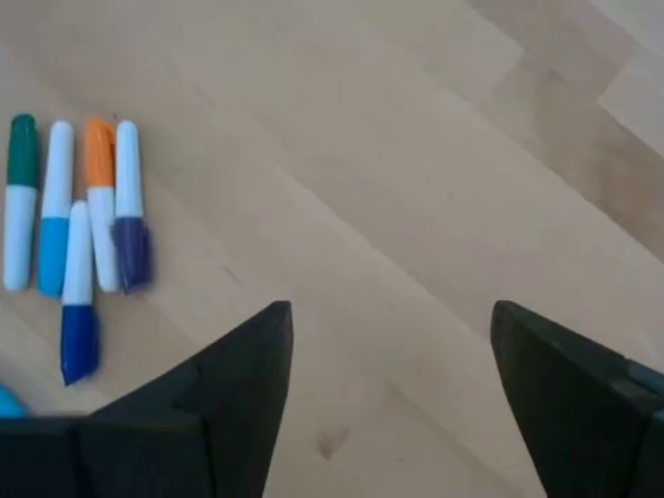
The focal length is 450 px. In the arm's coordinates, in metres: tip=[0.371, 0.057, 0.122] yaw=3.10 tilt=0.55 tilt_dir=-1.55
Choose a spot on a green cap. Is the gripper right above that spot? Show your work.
Green cap: pixel (22, 168)
Spot straight below the gripper: (386, 329)
Error right in the image ≈ -0.178 m
Error up in the image ≈ 0.077 m
Image right, in the arm's axes = (cos(yaw), sin(yaw)) = (cos(3.10), sin(3.10)) = (-0.999, 0.042)
Image up, in the arm's axes = (-sin(yaw), cos(yaw)) = (-0.042, -0.999)
Move = error right * image right + error up * image up = -0.178 * (-0.999, 0.042) + 0.077 * (-0.042, -0.999) = (0.175, -0.084) m
Target = tip + move = (0.371, 0.057) + (0.175, -0.084) = (0.546, -0.027) m
Length of the move = sqrt(0.175^2 + (-0.084)^2) = 0.194 m
Lined up (within 0.02 m)? 0.194 >= 0.02, so no
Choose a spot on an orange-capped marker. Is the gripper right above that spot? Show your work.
Orange-capped marker: pixel (100, 130)
Spot straight below the gripper: (386, 329)
Error right in the image ≈ -0.144 m
Error up in the image ≈ 0.098 m
Image right, in the arm's axes = (cos(yaw), sin(yaw)) = (cos(3.10), sin(3.10)) = (-0.999, 0.042)
Image up, in the arm's axes = (-sin(yaw), cos(yaw)) = (-0.042, -0.999)
Move = error right * image right + error up * image up = -0.144 * (-0.999, 0.042) + 0.098 * (-0.042, -0.999) = (0.140, -0.104) m
Target = tip + move = (0.371, 0.057) + (0.140, -0.104) = (0.511, -0.047) m
Length of the move = sqrt(0.140^2 + (-0.104)^2) = 0.174 m
Lined up (within 0.02 m)? 0.174 >= 0.02, so no
